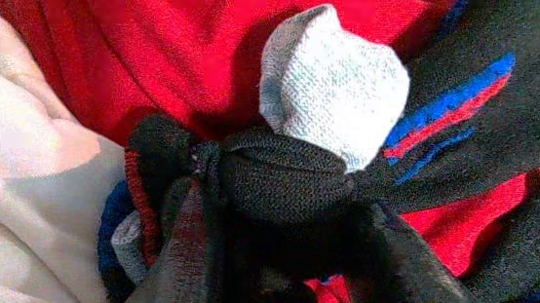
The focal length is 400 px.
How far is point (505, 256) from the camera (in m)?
0.107
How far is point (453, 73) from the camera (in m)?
0.089
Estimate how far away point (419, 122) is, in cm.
8.9
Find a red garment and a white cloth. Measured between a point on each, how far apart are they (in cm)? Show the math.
Red garment: at (130, 39), depth ≈ 10.4 cm
White cloth: at (333, 88), depth ≈ 8.0 cm
Difference across the image ≈ 5.2 cm
Depth difference = 10.4 - 8.0 = 2.4 cm
Distance = √(difference across the image² + depth difference²) = √(5.2² + 2.4²) = 5.7 cm
